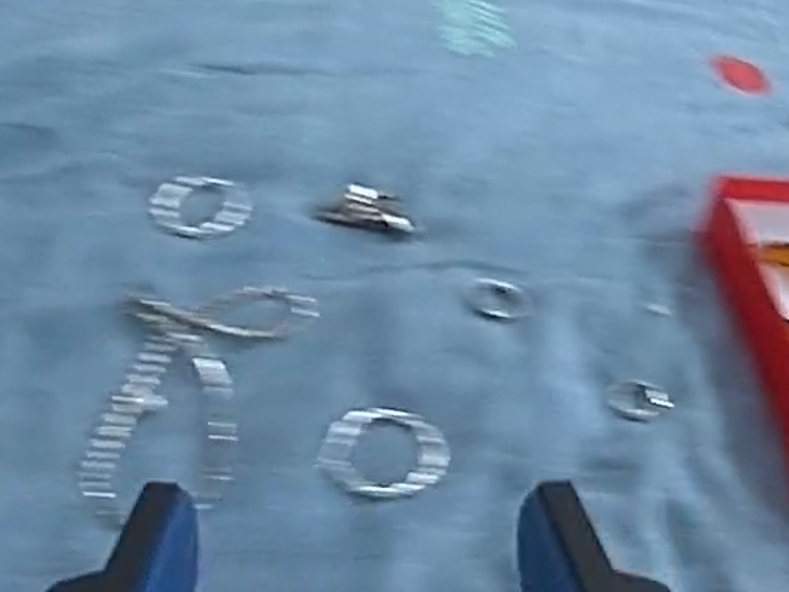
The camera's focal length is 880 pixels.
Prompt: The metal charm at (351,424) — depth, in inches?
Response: 13 inches.

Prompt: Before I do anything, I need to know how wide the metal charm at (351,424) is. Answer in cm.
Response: 5 centimetres.

